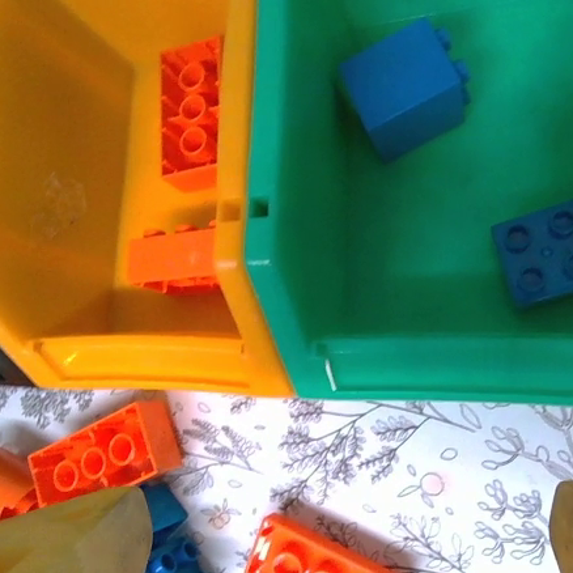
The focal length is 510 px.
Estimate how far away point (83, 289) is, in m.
0.23
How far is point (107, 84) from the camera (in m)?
0.25
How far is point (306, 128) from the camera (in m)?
0.17
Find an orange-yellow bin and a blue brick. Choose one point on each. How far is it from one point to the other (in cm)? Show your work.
Orange-yellow bin: at (56, 186), depth ≈ 21.9 cm
Blue brick: at (547, 251), depth ≈ 17.9 cm
Gap across the image ≈ 19.9 cm
Depth gap = 21.9 − 17.9 = 4.0 cm
Straight-line distance = √(gap across the image² + depth gap²) = √(19.9² + 4.0²) = 20.3 cm
